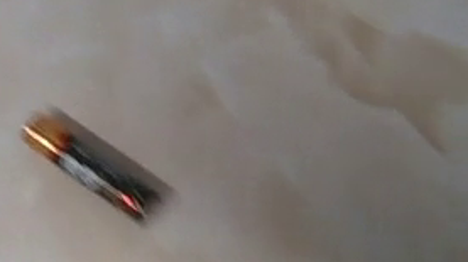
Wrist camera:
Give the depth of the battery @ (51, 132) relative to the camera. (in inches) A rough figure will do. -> 7 inches
